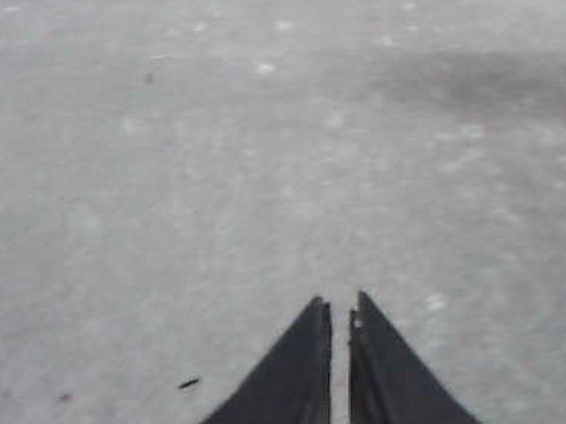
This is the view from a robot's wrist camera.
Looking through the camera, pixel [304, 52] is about 500 millimeters away.
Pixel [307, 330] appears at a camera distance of 113 millimeters.
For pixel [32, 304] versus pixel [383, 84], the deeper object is pixel [383, 84].
